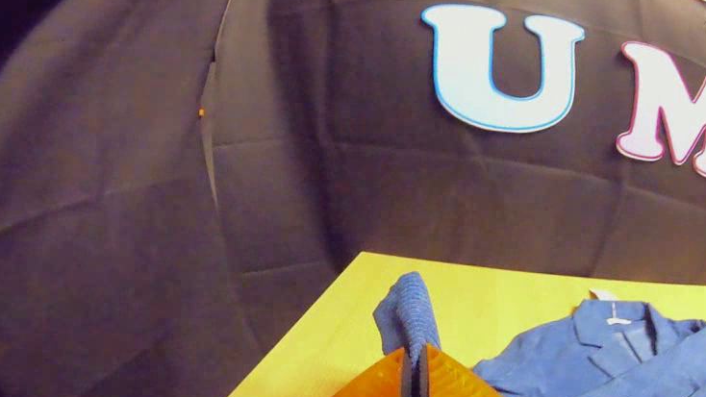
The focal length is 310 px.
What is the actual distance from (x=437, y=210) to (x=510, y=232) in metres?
0.173

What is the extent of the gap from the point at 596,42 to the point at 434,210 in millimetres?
576

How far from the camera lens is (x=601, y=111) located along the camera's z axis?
0.450 meters

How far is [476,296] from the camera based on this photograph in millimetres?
513

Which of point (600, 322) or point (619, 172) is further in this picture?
point (619, 172)

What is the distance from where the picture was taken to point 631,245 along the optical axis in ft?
1.550

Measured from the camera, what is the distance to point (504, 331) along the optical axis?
399mm

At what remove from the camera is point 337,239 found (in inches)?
31.39

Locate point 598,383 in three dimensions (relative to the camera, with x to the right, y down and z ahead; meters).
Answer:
(0.303, 0.259, 0.226)

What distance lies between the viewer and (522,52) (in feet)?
1.600

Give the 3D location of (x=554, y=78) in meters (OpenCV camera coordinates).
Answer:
(0.377, -0.293, 0.476)

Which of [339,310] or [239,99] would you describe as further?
[239,99]

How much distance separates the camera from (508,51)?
0.498 m

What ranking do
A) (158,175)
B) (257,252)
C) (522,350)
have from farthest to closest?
(257,252)
(158,175)
(522,350)

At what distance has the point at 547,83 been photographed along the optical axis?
1.592 feet

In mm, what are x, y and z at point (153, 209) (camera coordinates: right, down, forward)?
(-451, 7, 587)

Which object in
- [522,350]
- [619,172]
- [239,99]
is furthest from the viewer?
[239,99]

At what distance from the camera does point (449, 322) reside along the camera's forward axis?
1.444 feet

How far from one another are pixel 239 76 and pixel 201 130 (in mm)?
171

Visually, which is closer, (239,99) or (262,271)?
(239,99)

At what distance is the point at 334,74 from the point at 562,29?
0.506 m

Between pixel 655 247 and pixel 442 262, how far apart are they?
1.744 ft

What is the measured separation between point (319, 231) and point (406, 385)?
0.717 m
